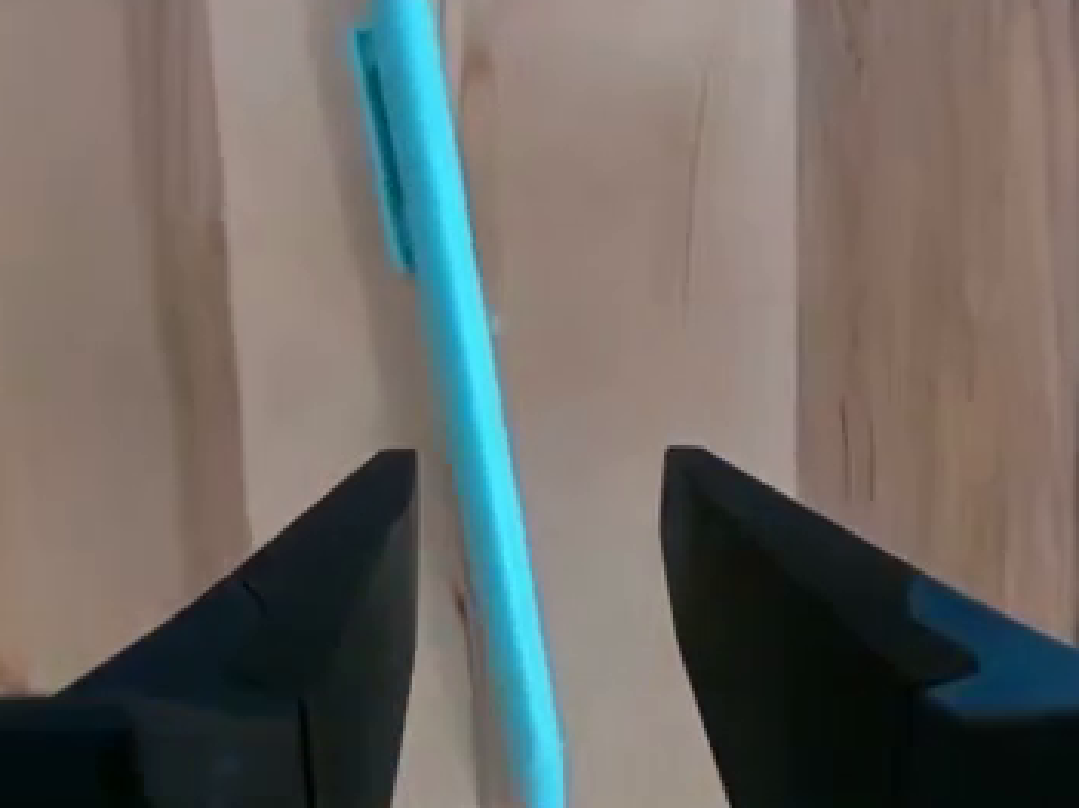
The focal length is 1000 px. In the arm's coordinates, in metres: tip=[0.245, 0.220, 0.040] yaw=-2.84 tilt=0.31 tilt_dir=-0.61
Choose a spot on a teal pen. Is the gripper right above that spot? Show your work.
Teal pen: pixel (456, 348)
Spot straight below the gripper: (584, 403)
Error right in the image ≈ -0.019 m
Error up in the image ≈ 0.008 m
Image right, in the arm's axes = (cos(yaw), sin(yaw)) = (cos(-2.84), sin(-2.84)) = (-0.955, -0.297)
Image up, in the arm's axes = (-sin(yaw), cos(yaw)) = (0.297, -0.955)
Move = error right × image right + error up × image up = -0.019 × (-0.955, -0.297) + 0.008 × (0.297, -0.955) = (0.021, -0.002) m
New position = tip + move = (0.245, 0.220) + (0.021, -0.002) = (0.266, 0.218) m
Length of the move = √(0.021² + (-0.002)²) = 0.021 m
Lined up (within 0.02 m)? 0.021 ≥ 0.02, so no
